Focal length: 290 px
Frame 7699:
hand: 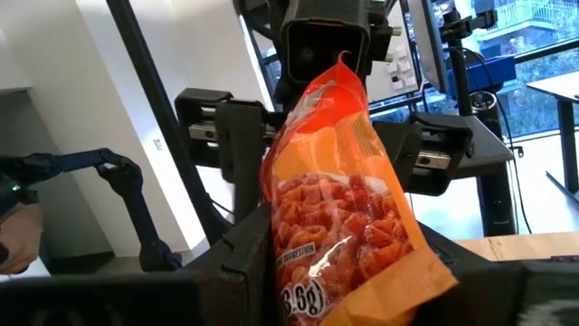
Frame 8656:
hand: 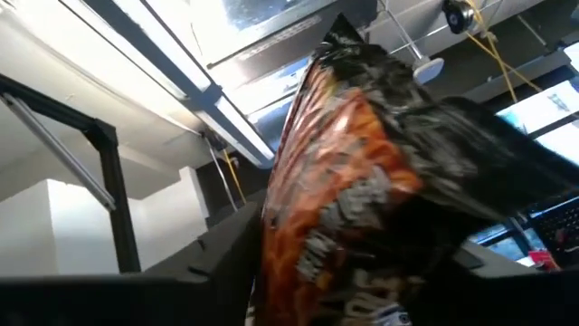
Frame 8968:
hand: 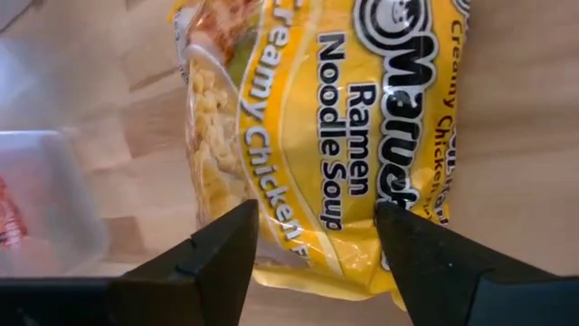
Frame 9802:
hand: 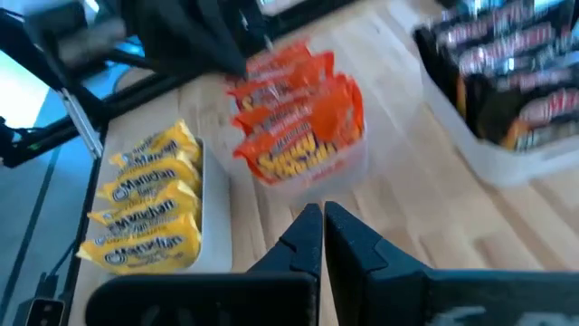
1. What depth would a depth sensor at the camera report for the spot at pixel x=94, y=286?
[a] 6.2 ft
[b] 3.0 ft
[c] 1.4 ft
[c]
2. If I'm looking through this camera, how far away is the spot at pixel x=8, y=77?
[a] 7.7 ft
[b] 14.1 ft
[a]
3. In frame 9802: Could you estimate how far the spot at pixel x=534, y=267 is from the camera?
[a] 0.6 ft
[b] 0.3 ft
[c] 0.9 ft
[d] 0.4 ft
[c]
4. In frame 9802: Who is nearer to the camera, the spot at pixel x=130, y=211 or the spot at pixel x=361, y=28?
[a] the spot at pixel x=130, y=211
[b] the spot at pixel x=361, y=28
[a]
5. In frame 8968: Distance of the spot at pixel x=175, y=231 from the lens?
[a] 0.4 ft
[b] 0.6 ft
[b]
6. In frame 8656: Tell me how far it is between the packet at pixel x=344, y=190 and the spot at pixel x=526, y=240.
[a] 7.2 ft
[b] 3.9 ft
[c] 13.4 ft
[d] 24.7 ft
[c]
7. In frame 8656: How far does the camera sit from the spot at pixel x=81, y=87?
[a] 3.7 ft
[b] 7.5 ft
[b]
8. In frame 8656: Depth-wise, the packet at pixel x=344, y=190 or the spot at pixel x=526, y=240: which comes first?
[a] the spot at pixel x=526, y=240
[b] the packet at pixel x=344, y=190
[b]
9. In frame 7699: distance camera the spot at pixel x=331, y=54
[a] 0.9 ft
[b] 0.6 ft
[b]
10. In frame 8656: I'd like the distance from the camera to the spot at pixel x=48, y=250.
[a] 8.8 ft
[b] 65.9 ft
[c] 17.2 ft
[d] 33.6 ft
[a]
